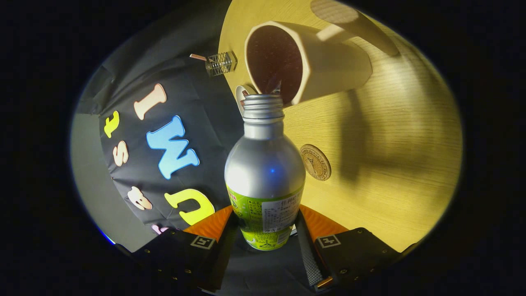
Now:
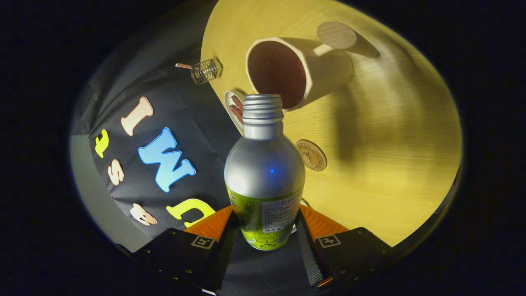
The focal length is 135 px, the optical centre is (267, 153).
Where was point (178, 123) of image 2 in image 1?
[189, 112]
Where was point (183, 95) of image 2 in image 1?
[197, 86]
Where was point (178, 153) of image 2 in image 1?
[185, 141]
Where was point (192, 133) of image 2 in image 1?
[201, 124]
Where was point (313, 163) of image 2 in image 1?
[316, 172]
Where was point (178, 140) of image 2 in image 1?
[186, 129]
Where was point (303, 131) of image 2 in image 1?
[309, 135]
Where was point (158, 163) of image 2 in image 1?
[164, 150]
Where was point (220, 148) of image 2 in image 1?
[227, 142]
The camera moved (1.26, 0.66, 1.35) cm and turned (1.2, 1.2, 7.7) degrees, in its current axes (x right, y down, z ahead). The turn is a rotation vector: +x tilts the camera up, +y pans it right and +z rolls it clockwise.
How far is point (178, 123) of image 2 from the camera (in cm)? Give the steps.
In image 1: (189, 112)
Lens distortion: too large to triangulate
Depth by eye ≈ 62.2 cm
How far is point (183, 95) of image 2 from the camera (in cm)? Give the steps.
In image 1: (197, 86)
Lens distortion: too large to triangulate
Depth by eye ≈ 61.5 cm
